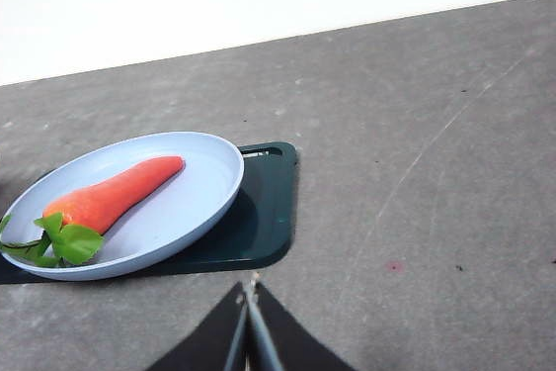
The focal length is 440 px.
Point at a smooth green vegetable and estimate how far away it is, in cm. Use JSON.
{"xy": [74, 242], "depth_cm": 29.6}
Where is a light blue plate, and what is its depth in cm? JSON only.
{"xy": [171, 219], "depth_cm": 35.6}
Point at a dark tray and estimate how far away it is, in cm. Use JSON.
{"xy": [250, 238], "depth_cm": 32.2}
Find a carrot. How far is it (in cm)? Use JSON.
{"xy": [96, 206], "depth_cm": 33.2}
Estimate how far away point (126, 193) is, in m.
0.363
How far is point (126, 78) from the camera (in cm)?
72.1
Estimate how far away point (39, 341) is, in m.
0.289
